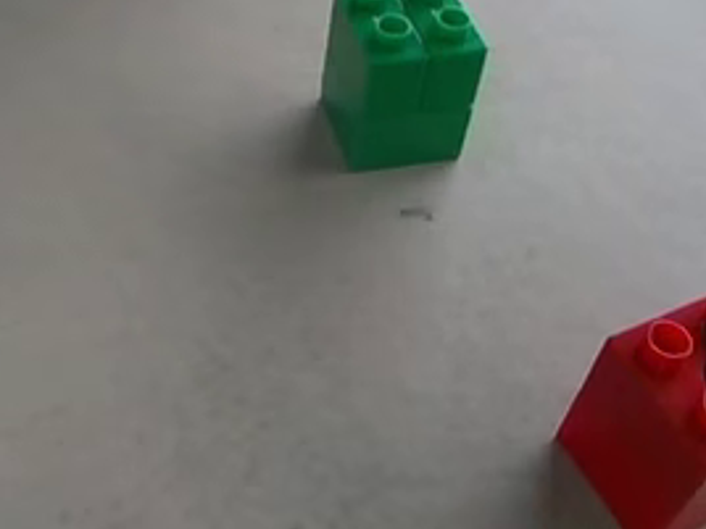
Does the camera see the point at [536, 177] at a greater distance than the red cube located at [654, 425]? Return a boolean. True
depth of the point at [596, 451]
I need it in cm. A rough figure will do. It's about 21 cm away.
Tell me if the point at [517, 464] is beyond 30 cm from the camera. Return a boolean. False
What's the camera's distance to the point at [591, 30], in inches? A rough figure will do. Looks like 12 in.
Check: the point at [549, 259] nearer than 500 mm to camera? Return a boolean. True
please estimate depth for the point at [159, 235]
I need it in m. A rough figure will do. Around 0.25 m.
